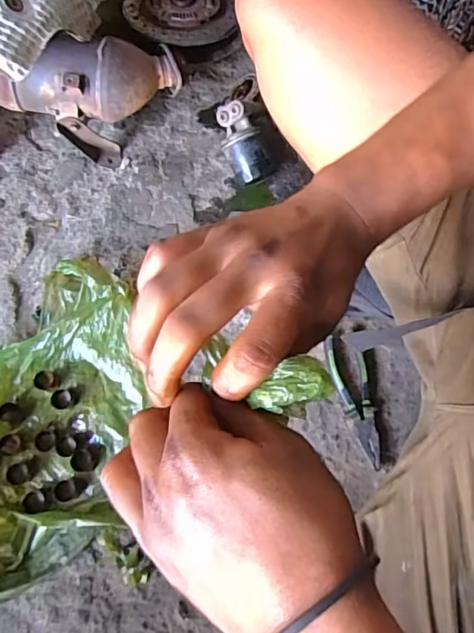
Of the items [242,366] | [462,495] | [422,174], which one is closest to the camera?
[242,366]

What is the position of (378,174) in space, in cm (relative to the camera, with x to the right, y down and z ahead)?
(8.5, -8.5, 28.7)

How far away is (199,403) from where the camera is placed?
0.24 m

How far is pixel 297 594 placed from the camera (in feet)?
0.61

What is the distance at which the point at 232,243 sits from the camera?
9.87 inches

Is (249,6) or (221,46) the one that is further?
(221,46)

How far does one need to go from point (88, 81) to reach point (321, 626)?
28.42 inches

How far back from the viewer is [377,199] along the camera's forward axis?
11.26 inches

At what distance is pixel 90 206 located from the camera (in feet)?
2.65

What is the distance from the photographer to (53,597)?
68.1cm

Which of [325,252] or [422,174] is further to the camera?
[422,174]

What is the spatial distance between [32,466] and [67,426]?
0.07 metres

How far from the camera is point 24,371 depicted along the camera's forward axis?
0.73 metres

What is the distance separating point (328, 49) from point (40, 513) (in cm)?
64.3

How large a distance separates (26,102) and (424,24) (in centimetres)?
57.5

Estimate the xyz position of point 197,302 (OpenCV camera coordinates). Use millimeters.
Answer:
(-17, -8, 228)

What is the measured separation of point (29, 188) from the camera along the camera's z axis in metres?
0.80

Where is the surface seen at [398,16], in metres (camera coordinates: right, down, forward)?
(0.133, -0.247, 0.383)

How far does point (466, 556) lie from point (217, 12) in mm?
807

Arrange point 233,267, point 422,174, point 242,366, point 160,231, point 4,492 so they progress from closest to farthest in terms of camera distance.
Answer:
point 242,366
point 233,267
point 422,174
point 4,492
point 160,231

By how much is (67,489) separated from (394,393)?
1.507ft

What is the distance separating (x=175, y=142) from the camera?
822 millimetres

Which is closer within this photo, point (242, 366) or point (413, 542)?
point (242, 366)
